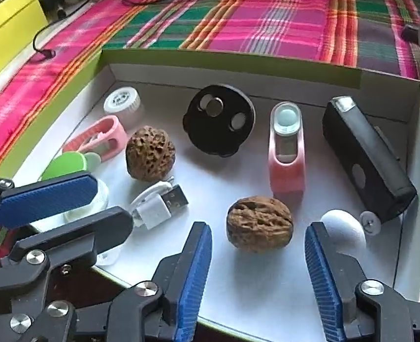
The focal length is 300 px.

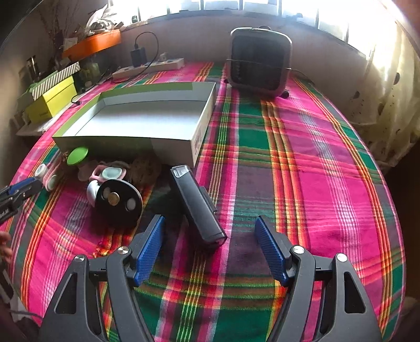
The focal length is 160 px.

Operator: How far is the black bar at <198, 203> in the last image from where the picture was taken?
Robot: 10.7 centimeters
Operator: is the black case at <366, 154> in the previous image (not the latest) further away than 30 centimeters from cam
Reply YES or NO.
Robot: NO
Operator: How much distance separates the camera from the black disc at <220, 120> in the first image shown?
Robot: 17.3 centimeters
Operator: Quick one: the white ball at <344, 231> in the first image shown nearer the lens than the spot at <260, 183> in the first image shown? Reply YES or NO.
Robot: YES
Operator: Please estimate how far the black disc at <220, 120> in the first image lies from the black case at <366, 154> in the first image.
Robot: 8.4 centimeters
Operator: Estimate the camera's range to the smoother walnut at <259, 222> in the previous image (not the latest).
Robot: 12.5 centimeters
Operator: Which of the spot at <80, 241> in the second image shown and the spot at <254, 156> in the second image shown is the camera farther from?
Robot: The spot at <254, 156> in the second image shown
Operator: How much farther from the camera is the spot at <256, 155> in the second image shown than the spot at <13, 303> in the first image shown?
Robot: 9.5 centimeters
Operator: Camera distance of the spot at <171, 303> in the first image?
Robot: 7.7 centimeters
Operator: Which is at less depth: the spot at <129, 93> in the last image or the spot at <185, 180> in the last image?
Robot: The spot at <185, 180> in the last image
